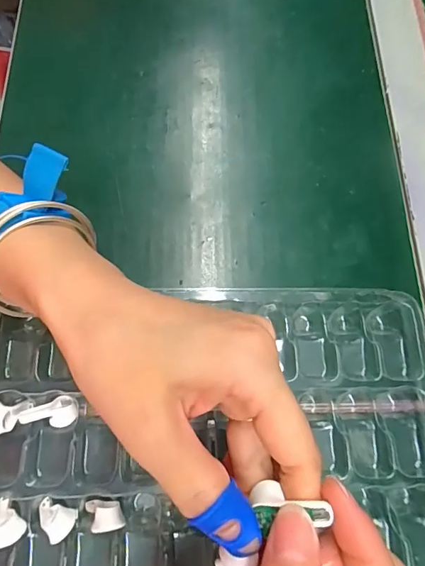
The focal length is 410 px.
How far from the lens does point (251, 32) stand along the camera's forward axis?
0.319 metres

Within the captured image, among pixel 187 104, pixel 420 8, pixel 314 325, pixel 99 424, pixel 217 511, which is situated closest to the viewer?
pixel 217 511

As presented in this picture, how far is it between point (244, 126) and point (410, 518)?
0.269m

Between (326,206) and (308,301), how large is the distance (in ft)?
0.268

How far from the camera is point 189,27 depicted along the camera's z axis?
1.049 ft

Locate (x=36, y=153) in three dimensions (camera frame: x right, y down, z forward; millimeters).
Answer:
(-89, -66, 199)

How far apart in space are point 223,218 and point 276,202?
0.040 m

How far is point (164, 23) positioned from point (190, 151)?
0.129 meters

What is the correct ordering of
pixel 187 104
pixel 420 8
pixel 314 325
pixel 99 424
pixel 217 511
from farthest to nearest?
pixel 420 8, pixel 187 104, pixel 314 325, pixel 99 424, pixel 217 511

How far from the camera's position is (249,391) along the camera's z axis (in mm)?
144

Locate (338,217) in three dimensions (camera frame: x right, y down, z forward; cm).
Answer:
(9.0, -4.8, 29.2)

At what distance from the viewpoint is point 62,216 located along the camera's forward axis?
20.7 centimetres

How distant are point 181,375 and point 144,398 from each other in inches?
0.57

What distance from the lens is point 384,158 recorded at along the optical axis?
11.88 inches

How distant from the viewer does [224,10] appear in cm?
32.3

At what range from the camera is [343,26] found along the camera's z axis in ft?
1.090

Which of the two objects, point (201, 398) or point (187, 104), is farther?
point (187, 104)

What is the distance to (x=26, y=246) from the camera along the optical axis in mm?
190

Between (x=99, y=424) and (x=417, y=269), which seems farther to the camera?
(x=417, y=269)

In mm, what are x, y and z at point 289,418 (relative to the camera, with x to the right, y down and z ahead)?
(26, 45, 146)

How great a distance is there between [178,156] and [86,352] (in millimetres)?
184

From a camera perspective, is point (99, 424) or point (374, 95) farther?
point (374, 95)

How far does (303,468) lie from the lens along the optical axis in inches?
5.88
